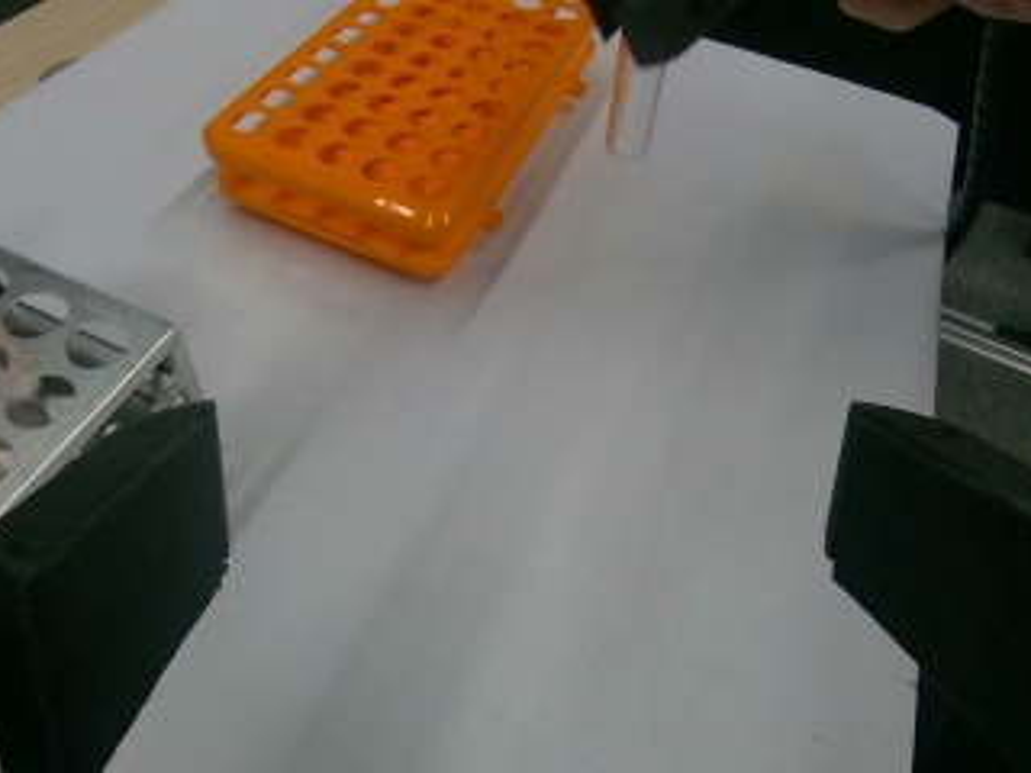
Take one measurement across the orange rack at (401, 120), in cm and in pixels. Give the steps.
True span ~ 12.6 cm
Edge pixels: (308, 40), (516, 169)
Apparent span = sqrt((516 - 308)**2 + (169 - 40)**2) = 245 px
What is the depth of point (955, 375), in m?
1.25
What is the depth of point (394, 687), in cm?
23.0
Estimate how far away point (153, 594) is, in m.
0.08
